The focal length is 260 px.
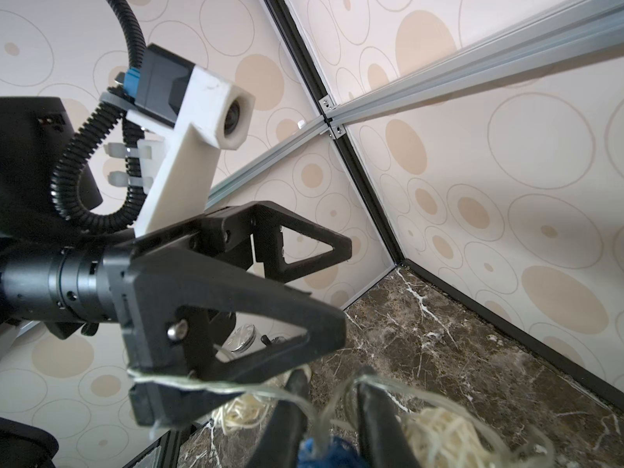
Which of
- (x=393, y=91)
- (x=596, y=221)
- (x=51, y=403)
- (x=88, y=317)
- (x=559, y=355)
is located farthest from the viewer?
(x=51, y=403)

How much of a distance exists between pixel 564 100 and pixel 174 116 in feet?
0.996

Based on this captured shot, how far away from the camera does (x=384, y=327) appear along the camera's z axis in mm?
592

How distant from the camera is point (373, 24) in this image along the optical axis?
356 mm

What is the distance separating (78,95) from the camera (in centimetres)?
51.7

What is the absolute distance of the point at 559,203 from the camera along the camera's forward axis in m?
0.267

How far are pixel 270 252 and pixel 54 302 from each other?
12.7 cm

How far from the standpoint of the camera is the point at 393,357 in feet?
1.721

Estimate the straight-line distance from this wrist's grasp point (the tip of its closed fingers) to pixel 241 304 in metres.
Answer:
0.043

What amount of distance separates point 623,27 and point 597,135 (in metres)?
0.100

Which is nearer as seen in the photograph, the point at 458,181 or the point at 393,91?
the point at 393,91

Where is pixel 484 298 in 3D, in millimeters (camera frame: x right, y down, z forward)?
(349, 120, 500)

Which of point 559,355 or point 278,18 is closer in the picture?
point 559,355

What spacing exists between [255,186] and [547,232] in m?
0.553

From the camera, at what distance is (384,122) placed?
18.56 inches

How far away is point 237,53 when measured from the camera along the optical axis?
565 millimetres

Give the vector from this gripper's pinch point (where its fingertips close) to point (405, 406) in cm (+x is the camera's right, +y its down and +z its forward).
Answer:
(15.5, 22.8, 34.8)

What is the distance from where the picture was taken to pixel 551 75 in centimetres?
20.9

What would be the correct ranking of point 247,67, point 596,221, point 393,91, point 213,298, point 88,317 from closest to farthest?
point 213,298 < point 88,317 < point 596,221 < point 393,91 < point 247,67

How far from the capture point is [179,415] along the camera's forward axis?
0.350 feet

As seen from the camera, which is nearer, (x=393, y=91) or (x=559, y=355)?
(x=393, y=91)

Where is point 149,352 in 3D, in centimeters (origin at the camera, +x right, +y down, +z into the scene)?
(-5.8, 4.0, 9.9)

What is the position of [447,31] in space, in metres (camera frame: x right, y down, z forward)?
(0.146, -0.202, 0.268)

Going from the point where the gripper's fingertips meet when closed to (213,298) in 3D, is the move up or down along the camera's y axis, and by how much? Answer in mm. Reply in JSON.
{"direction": "up", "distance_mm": 28}

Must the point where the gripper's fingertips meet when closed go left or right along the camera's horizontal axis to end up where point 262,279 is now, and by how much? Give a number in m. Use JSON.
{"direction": "left", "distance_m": 0.028}

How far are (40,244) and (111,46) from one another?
52.4cm

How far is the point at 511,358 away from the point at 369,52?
511mm
